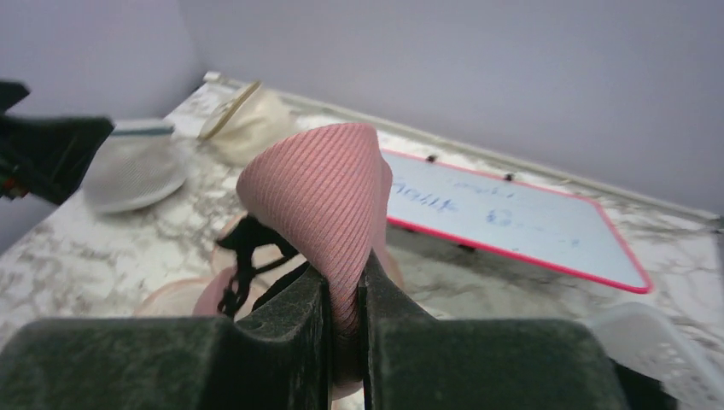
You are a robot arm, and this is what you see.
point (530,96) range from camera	25.6 inches
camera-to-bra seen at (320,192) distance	4.5 inches
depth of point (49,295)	22.2 inches
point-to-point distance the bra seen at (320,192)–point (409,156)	23.6 inches
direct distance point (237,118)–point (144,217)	9.5 inches
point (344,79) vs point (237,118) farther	Point (344,79)
